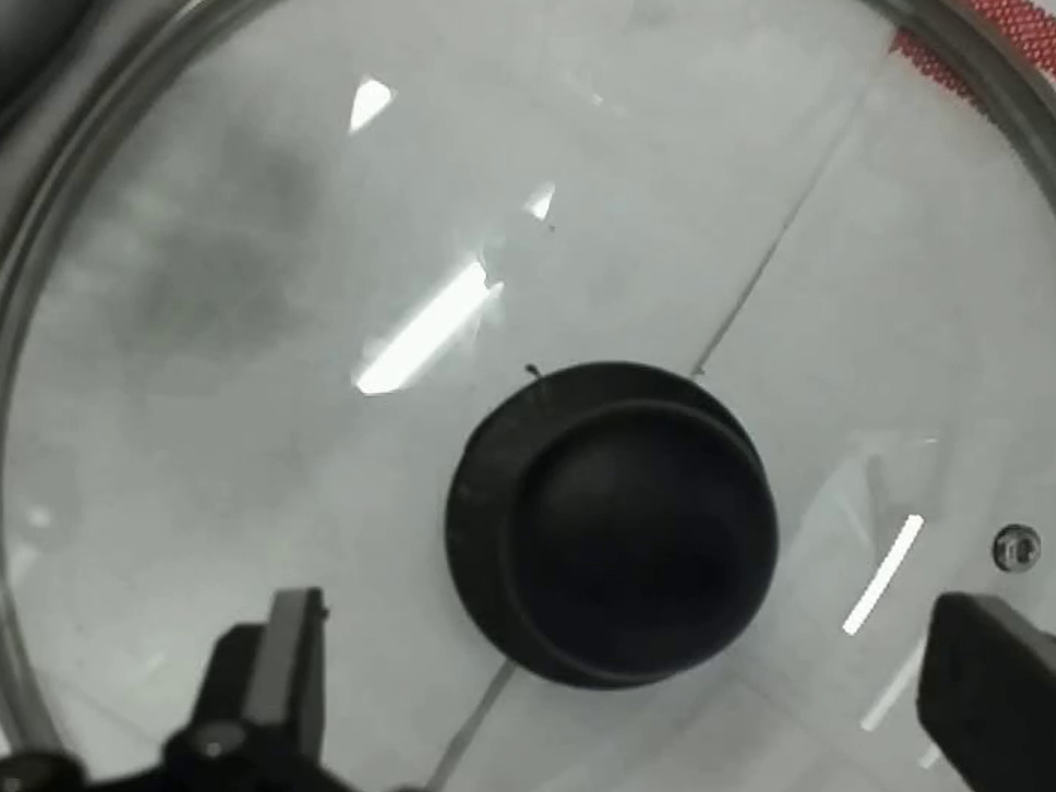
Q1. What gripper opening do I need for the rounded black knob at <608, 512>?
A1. ~6.0 centimetres

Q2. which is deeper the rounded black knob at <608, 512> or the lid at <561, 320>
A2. the lid

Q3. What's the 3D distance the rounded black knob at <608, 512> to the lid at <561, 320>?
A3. ~6.0 centimetres

